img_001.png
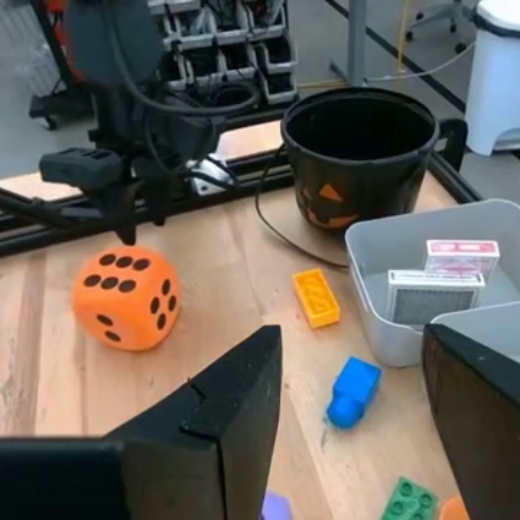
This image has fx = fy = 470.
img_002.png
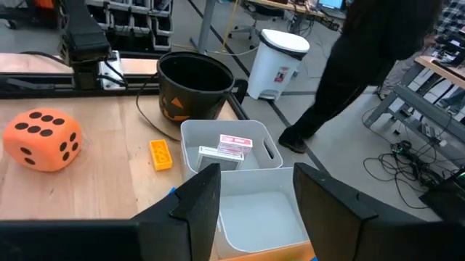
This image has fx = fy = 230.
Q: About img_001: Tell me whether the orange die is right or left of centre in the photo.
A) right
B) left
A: B) left
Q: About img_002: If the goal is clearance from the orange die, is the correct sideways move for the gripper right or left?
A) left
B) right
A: B) right
